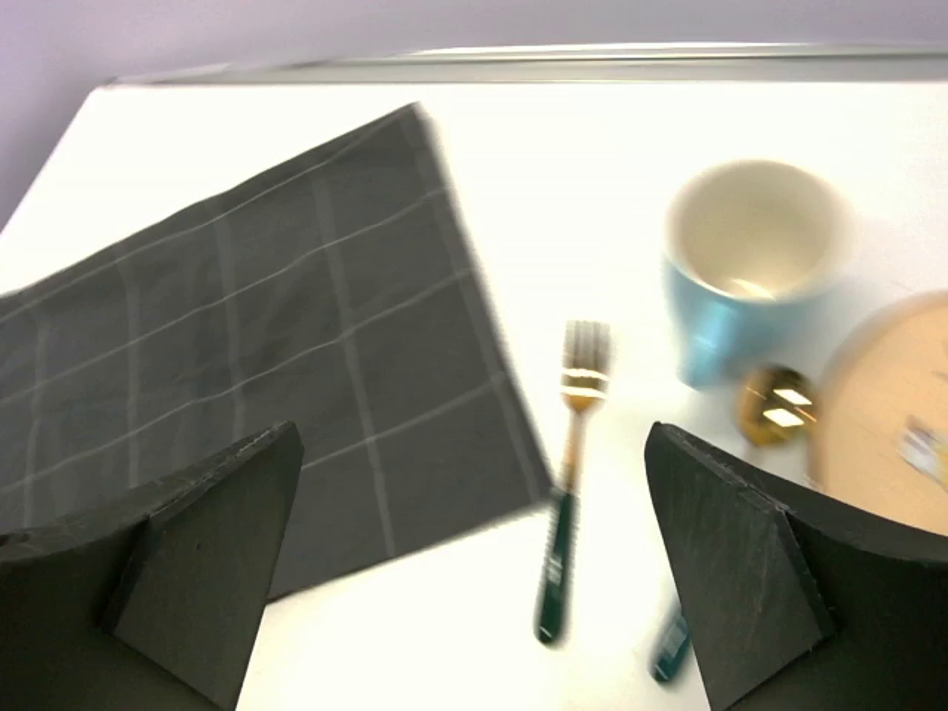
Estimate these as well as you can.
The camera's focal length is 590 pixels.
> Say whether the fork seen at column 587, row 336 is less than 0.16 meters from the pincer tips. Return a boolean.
False
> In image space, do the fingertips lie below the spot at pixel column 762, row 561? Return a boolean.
False
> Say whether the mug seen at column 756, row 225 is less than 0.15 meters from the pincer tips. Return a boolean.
False
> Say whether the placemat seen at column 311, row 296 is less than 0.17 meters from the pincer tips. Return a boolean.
False
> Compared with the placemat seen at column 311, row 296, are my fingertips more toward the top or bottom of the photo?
Bottom
